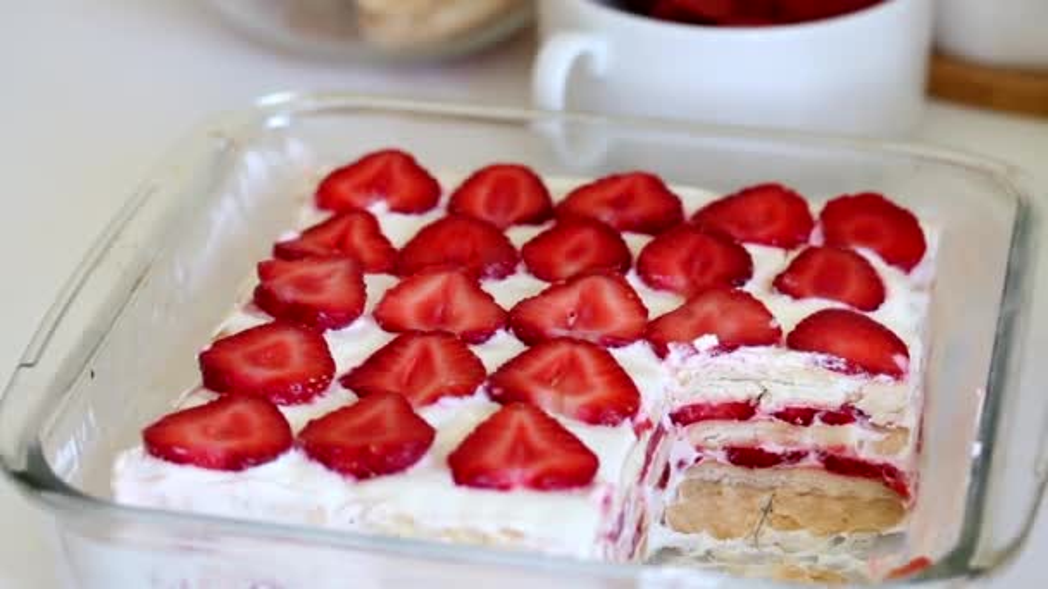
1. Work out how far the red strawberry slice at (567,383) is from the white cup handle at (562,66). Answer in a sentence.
A string stretched from the red strawberry slice at (567,383) to the white cup handle at (562,66) would measure 14.2cm.
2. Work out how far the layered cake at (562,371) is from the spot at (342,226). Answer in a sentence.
A string stretched from the layered cake at (562,371) to the spot at (342,226) would measure 9.8cm.
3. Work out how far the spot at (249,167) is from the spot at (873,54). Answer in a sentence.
A string stretched from the spot at (249,167) to the spot at (873,54) would measure 18.4cm.
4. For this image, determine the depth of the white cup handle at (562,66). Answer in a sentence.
By my estimate, the white cup handle at (562,66) is 79.8cm from the camera.
